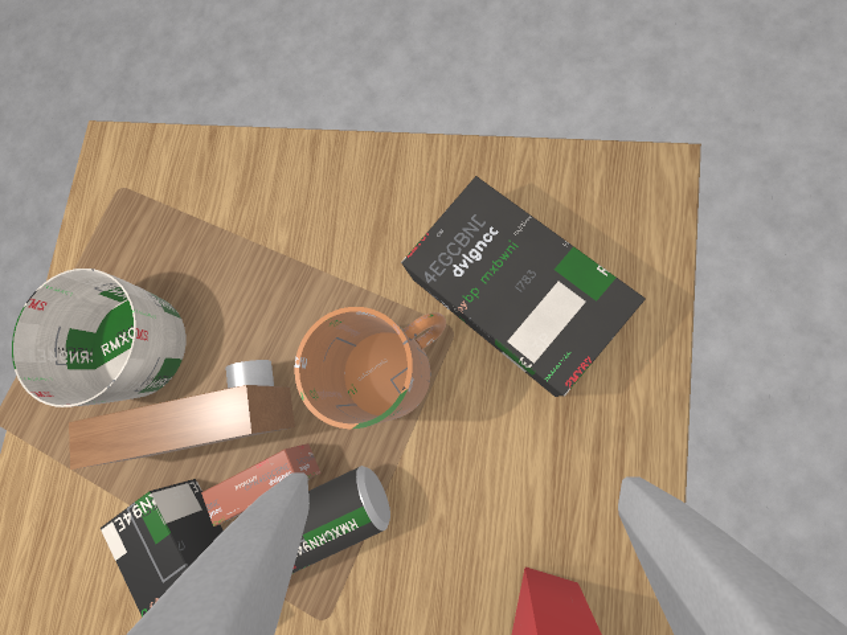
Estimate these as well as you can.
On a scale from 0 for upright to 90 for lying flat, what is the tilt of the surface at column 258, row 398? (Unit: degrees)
0°
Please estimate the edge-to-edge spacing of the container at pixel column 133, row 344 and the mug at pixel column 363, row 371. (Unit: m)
0.155 m
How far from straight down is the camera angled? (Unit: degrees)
13°
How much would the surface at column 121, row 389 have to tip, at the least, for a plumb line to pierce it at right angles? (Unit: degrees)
85°
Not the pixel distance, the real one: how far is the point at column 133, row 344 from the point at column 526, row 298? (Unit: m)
0.320 m
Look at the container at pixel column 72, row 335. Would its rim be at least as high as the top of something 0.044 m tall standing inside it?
Yep
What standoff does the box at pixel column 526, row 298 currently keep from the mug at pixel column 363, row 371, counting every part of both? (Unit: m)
0.011 m
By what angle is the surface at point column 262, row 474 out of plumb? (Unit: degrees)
90°
